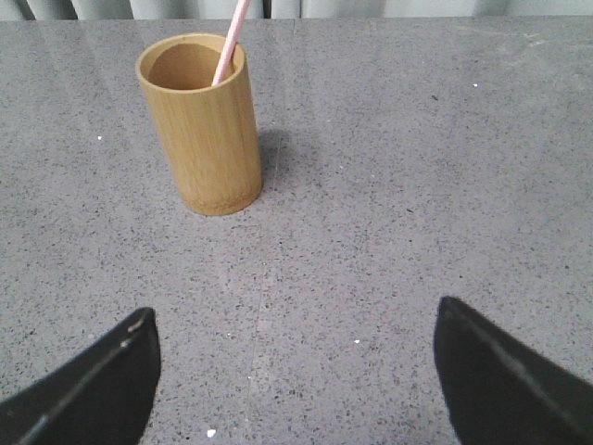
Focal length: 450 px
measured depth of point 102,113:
0.51 metres
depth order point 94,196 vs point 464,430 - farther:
point 94,196
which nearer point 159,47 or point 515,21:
point 159,47
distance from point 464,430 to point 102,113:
0.51 metres
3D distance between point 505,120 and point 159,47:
0.35 metres
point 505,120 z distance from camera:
0.48 metres
